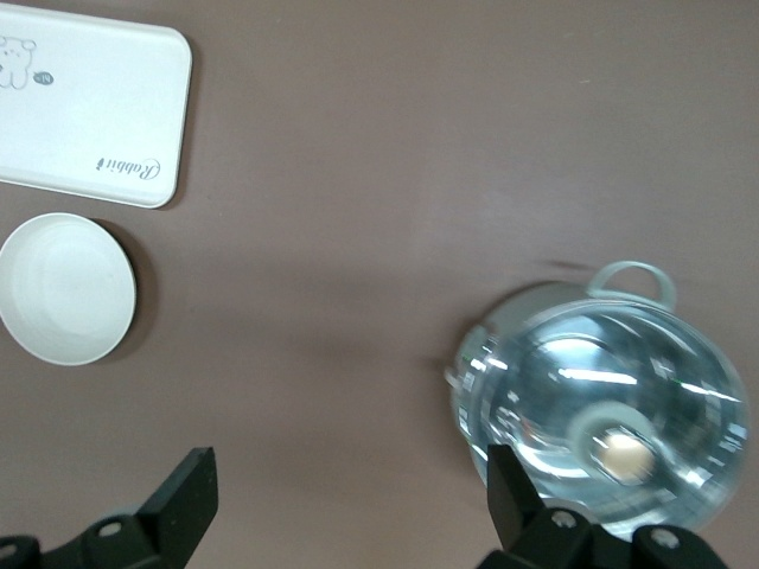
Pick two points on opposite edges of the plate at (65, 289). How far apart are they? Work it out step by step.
True size ≈ 20.0 cm
Edge pixels: (68, 213), (68, 365)
Size in the image = 365 − 213 = 152 px
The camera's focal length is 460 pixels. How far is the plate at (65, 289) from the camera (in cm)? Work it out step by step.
Distance = focal length × true size / size in the image = 460 × 20.0 / 152 = 60.5 cm
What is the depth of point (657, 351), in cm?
44.6
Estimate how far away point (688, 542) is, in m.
0.092
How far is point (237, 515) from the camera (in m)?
0.618
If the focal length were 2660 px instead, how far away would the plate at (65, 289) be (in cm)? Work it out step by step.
Distance = focal length × true size / size in the image = 2660 × 20.0 / 152 = 350.0 cm
